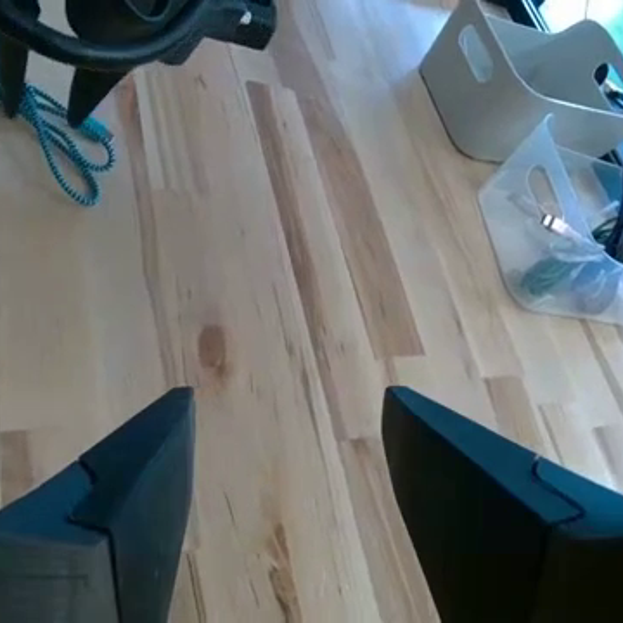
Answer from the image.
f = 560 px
The left-right offset of the beige bin at pixel (507, 75) with respect to the end effector is 19.9 cm to the right.
Aligning the fingers with the beige bin at pixel (507, 75), as seen in the wrist camera, takes a vertical move of 7.6 cm up.
